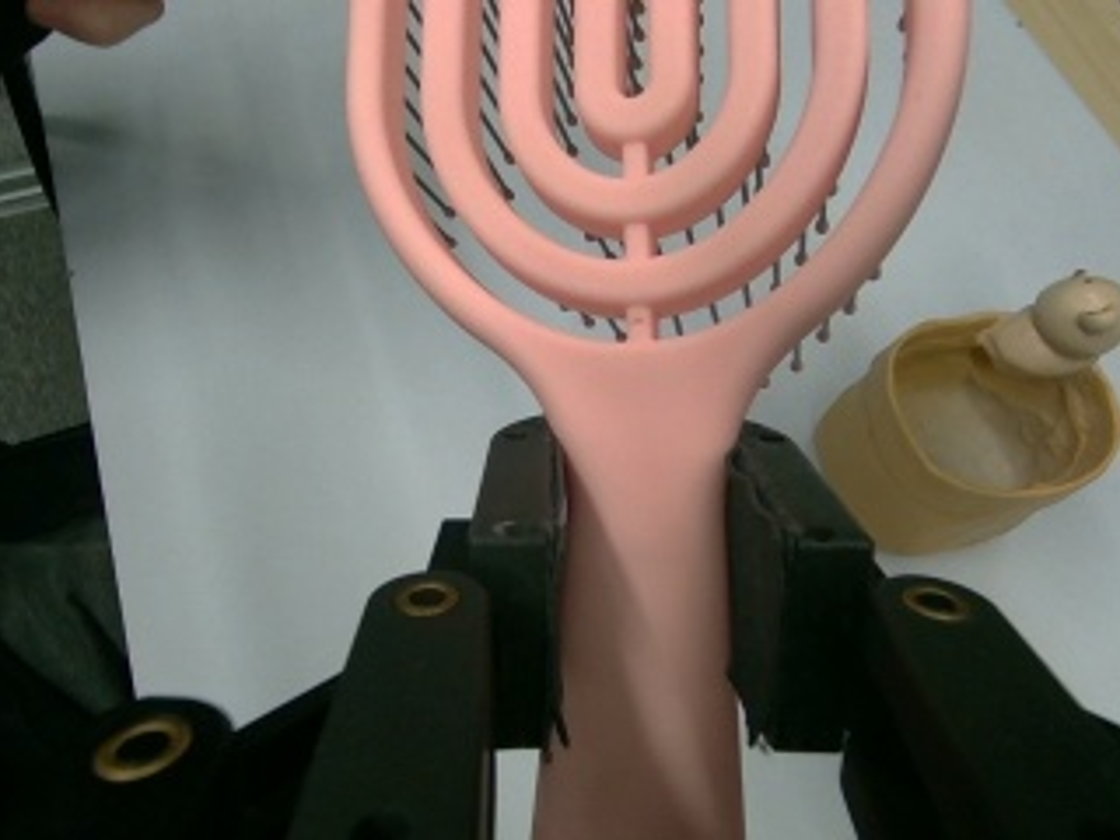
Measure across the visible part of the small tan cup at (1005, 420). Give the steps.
Real span ≈ 6.7 cm
Endpoints: (947, 320), (1052, 502)
Apparent span = √((1052 - 947)² + (502 - 320)²) = 210 px
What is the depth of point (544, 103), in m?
0.095
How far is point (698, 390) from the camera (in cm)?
8.9
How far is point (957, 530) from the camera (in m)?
0.262
